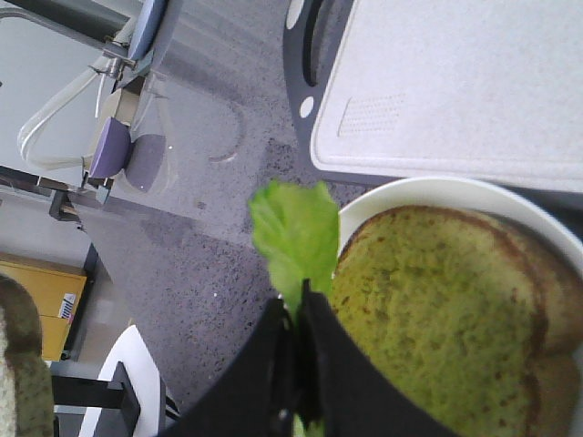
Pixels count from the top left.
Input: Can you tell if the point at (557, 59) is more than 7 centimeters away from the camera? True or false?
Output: true
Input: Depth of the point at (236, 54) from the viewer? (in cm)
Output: I'd say 50 centimeters.
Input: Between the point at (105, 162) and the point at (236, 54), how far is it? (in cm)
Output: The distance is about 50 centimeters.
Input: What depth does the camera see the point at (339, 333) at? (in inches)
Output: Somewhere near 4 inches.
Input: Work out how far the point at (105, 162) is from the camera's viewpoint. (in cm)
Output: It's 89 centimeters away.
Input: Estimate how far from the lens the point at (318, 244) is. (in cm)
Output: Somewhere near 13 centimeters.
